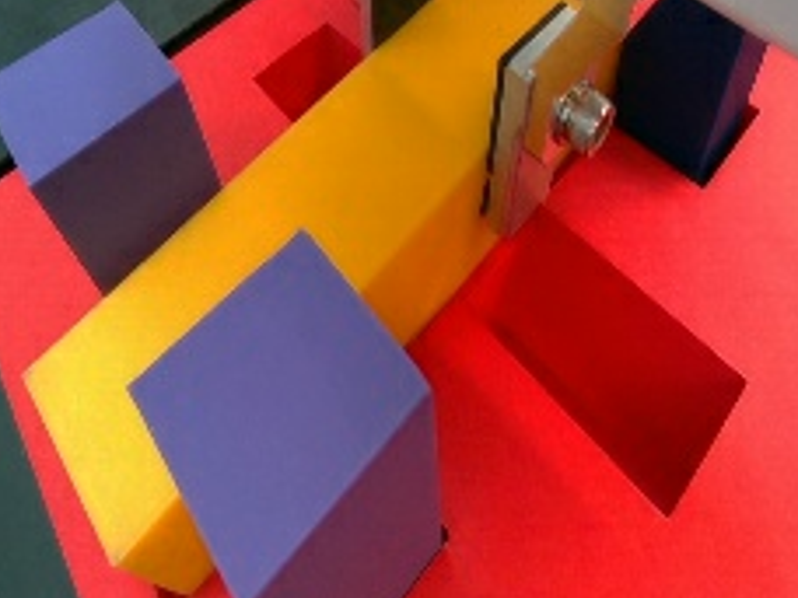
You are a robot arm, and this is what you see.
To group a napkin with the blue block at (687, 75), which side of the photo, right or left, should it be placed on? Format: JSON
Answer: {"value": "right"}
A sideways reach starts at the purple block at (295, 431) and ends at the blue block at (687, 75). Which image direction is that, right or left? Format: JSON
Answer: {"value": "right"}
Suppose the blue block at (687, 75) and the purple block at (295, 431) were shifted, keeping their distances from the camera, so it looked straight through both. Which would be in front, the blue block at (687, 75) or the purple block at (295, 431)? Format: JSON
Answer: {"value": "the purple block"}
